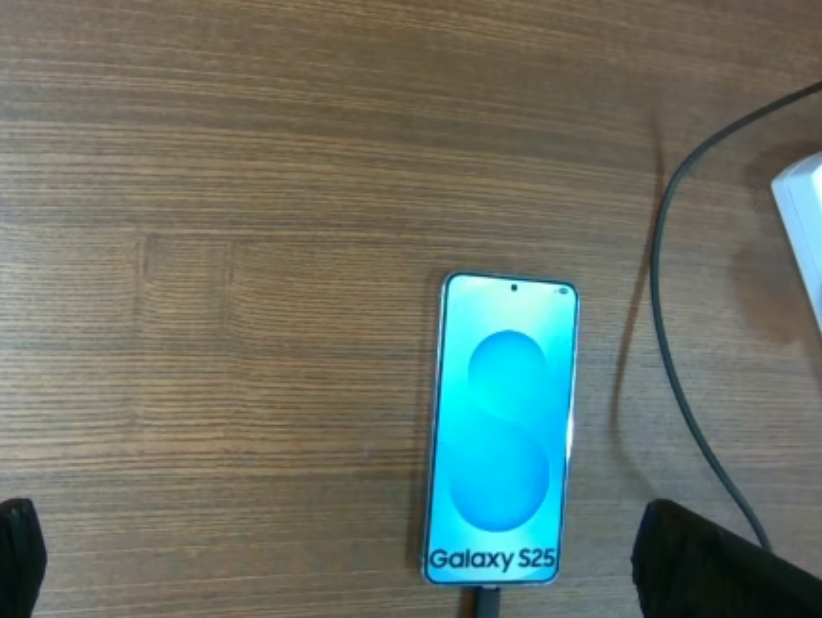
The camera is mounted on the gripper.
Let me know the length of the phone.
approx. 5.7 in

